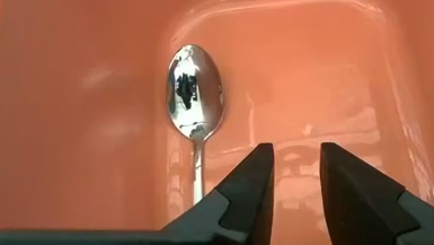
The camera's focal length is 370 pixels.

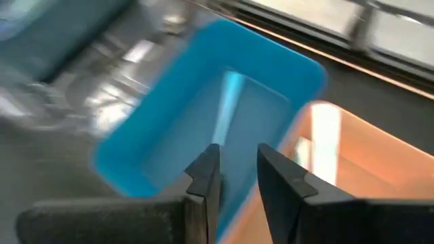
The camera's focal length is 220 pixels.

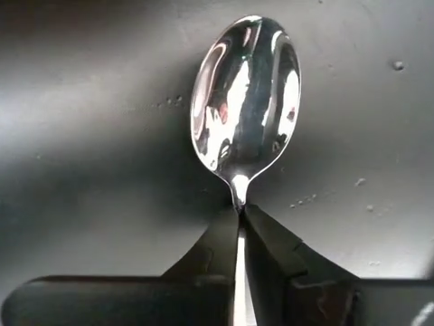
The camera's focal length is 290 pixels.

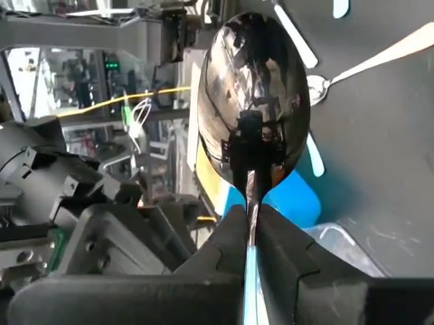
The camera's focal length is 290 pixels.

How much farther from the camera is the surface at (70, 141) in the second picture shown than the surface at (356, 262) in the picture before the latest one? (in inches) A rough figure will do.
5 inches

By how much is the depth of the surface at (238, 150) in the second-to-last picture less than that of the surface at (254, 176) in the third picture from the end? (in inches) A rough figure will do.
5 inches

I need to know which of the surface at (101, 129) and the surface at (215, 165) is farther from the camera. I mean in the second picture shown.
The surface at (101, 129)

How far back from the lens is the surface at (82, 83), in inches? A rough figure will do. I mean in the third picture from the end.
Approx. 11 inches

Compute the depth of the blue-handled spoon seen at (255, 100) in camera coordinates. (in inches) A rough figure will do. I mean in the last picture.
Approx. 4 inches

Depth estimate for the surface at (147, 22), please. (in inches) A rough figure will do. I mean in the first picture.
Approx. 9 inches

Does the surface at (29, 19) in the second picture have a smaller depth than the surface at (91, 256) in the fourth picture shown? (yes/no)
No

